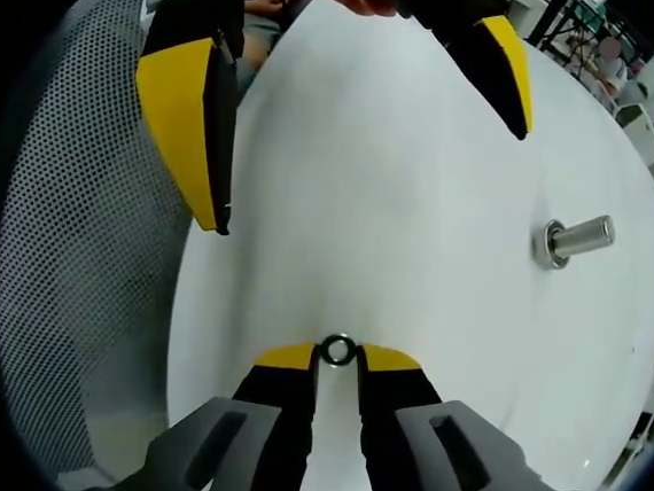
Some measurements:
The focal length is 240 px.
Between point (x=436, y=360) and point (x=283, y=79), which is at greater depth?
Point (x=283, y=79)
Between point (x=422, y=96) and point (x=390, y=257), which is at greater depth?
Point (x=422, y=96)
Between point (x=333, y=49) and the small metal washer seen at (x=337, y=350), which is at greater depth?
Point (x=333, y=49)
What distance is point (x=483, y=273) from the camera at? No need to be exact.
127mm
